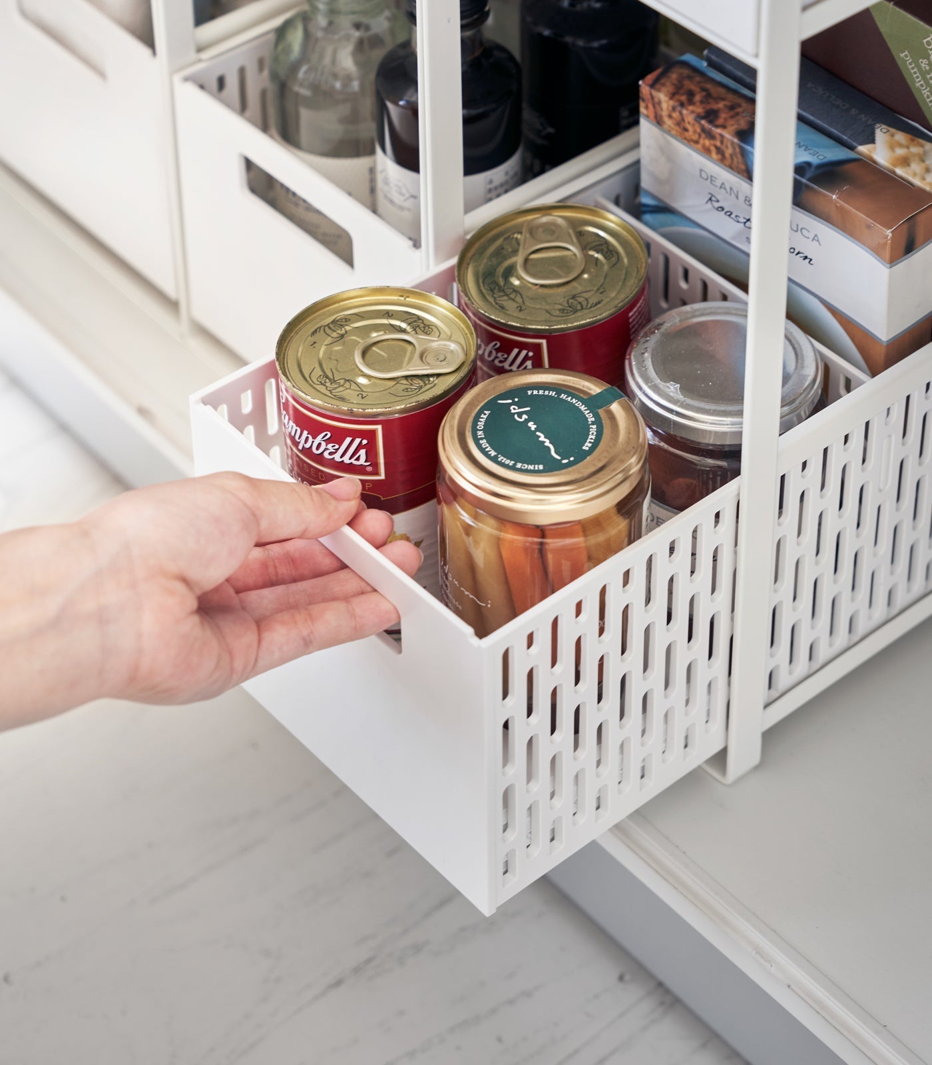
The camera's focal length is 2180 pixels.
the depth at the jar with clear plastic lid at [705, 397]?
Options: 38.0 centimeters | 19.0 centimeters | 75.8 centimeters
75.8 centimeters

the pickled carrot stick in jar at [488, 570] how wide
1.0 centimeters

How wide should I open the fingers to get around the campbell's soup can at [376, 399]?
Options: 3.2 centimeters | 6.5 centimeters | 9.3 centimeters | 4.5 centimeters
6.5 centimeters

What's the camera depth reading for the perforated basket side panel at [612, 690]?
Options: 402.9 centimeters | 73.7 centimeters | 129.9 centimeters | 228.7 centimeters
73.7 centimeters

From this photo, how wide is the glass jar of pickles at [534, 489]?
Options: 25.9 centimeters | 7.0 centimeters | 13.5 centimeters | 3.7 centimeters
7.0 centimeters

